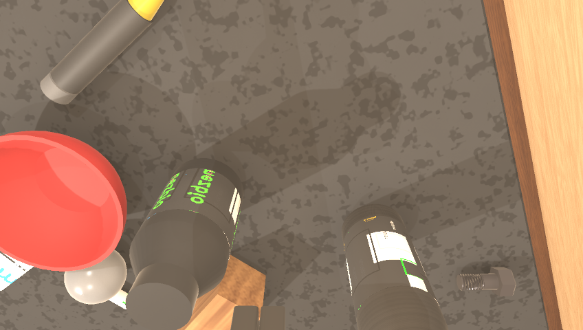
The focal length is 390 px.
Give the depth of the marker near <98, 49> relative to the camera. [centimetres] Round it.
21

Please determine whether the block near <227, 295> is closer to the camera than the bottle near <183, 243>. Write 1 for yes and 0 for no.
0

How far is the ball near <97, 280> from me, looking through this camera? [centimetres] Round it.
26

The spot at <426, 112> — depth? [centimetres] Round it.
24

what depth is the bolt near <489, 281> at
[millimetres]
286

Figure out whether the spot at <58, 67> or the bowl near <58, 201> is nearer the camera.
spot at <58, 67>

